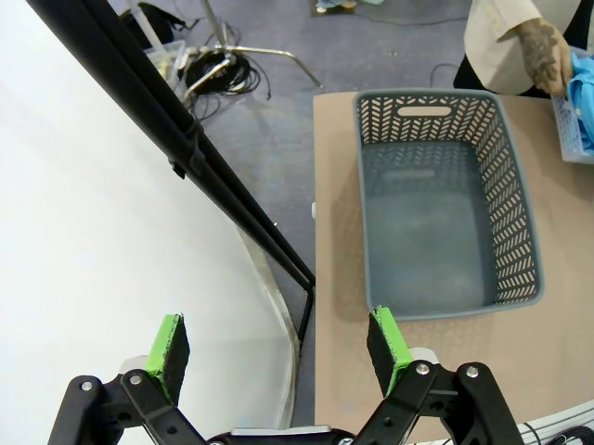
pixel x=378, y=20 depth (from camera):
179.4cm
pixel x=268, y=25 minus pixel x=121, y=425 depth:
182.3cm
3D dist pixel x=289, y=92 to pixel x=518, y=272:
155.9cm
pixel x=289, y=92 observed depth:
169.6cm
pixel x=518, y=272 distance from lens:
37.8cm
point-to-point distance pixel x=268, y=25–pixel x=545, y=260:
207.3cm
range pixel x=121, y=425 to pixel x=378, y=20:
224.0cm
